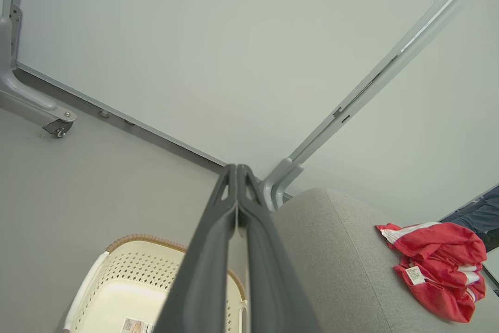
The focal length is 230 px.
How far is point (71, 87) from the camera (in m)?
0.70
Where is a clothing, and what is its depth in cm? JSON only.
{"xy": [437, 268], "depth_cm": 44.0}
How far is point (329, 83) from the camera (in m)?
0.73
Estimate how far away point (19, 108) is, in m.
0.63
